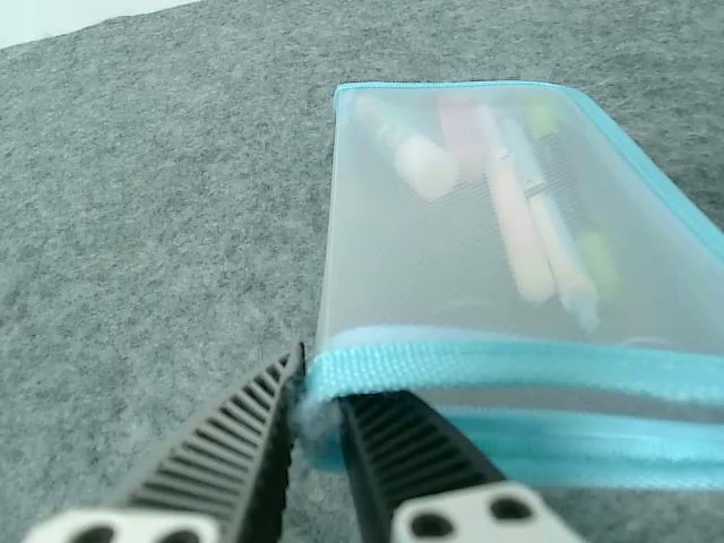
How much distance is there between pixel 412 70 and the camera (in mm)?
315

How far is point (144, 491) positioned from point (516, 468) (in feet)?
0.316

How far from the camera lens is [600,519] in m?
0.161

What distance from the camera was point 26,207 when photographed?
28.5 centimetres

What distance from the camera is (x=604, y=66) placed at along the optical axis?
291 millimetres

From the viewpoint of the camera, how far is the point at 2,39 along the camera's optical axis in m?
0.397

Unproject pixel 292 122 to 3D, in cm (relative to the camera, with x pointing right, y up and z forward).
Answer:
(-3.9, 8.8, 29.5)

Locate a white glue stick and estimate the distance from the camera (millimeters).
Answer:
[412,160], 230 millimeters

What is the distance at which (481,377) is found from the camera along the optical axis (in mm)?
113

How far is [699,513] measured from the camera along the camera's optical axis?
15.8 centimetres

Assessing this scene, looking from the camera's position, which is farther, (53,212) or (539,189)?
(53,212)

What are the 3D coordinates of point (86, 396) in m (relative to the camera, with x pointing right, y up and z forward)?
(-0.115, -0.051, 0.216)

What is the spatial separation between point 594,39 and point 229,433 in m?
0.318

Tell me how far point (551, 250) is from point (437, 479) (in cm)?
13.3

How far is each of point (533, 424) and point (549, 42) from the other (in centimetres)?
26.2

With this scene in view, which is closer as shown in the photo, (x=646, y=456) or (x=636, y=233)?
(x=646, y=456)

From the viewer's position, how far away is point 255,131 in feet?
0.968

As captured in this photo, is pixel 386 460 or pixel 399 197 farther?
pixel 399 197

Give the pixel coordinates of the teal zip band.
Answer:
(508, 369)
